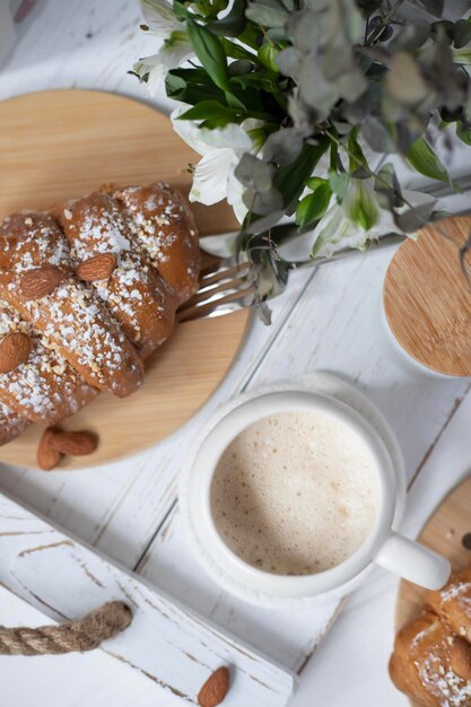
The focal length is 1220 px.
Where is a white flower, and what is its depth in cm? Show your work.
Pixel: (348, 219)
Edge pixels: (314, 239), (426, 194)
Apparent size = sqrt((426 - 314)^2 + (239 - 194)^2) = 121 px
True size ≈ 4.4 cm
Depth = focal length * true size / apparent size = 1220 * 4.4 / 121 = 44.4 cm
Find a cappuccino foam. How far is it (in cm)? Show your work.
Pixel: (296, 492)
Edge pixels: (217, 529), (373, 456)
Apparent size = sqrt((373 - 217)^2 + (529 - 456)^2) = 172 px
True size ≈ 8.1 cm
Depth = focal length * true size / apparent size = 1220 * 8.1 / 172 = 57.5 cm
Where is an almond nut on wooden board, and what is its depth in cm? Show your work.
Pixel: (75, 443)
Edge pixels: (50, 443), (97, 444)
Apparent size = sqrt((97 - 50)^2 + (444 - 443)^2) = 47 px
True size ≈ 2.3 cm
Depth = focal length * true size / apparent size = 1220 * 2.3 / 47 = 59.7 cm
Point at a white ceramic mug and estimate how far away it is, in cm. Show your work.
Pixel: (343, 572)
Edge pixels: (199, 447), (445, 581)
Apparent size = sqrt((445 - 199)^2 + (581 - 447)^2) = 280 px
True size ≈ 12.7 cm
Depth = focal length * true size / apparent size = 1220 * 12.7 / 280 = 55.3 cm
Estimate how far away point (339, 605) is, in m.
0.613
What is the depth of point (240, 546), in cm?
57.0
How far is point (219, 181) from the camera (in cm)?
46.2
